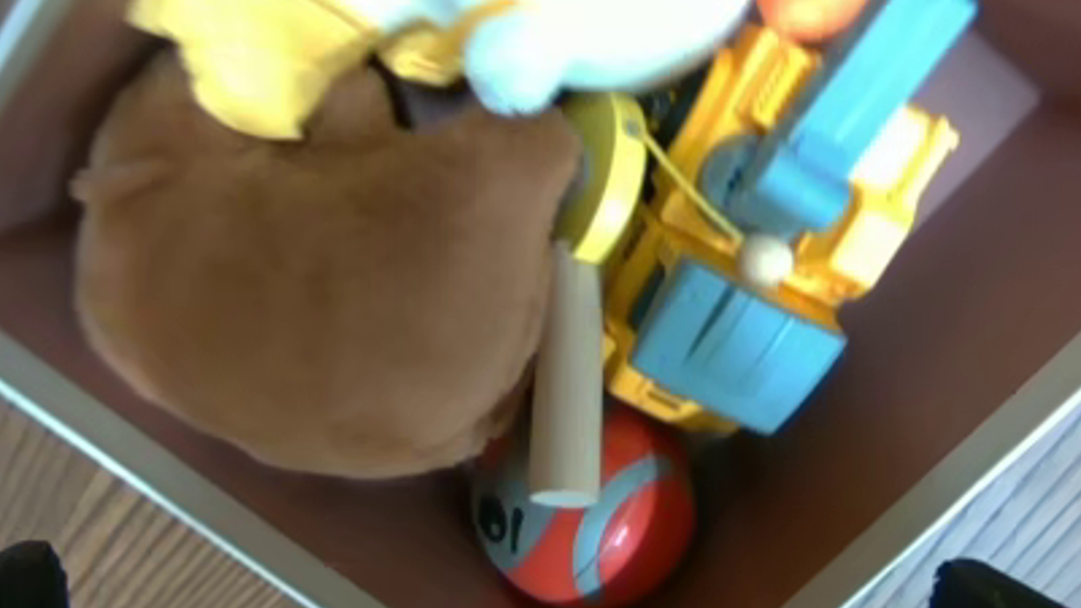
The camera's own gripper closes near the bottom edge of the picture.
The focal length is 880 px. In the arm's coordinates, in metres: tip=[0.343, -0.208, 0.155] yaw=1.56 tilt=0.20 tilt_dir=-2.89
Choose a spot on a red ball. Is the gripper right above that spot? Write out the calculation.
Red ball: pixel (585, 558)
Spot straight below the gripper: (520, 325)
Offset right in the image ≈ 0.016 m
Offset up in the image ≈ -0.062 m
Image right, in the arm's axes = (cos(yaw), sin(yaw)) = (cos(1.56), sin(1.56)) = (0.011, 1.000)
Image up, in the arm's axes = (-sin(yaw), cos(yaw)) = (-1.000, 0.011)
Move = offset right * image right + offset up * image up = 0.016 * (0.011, 1.000) + (-0.062) * (-1.000, 0.011) = (0.062, 0.015) m
Target = tip + move = (0.343, -0.208) + (0.062, 0.015) = (0.405, -0.193) m
Distance to move = sqrt(0.062^2 + 0.015^2) = 0.064 m
Lined up (within 0.02 m)? 0.064 >= 0.02, so no
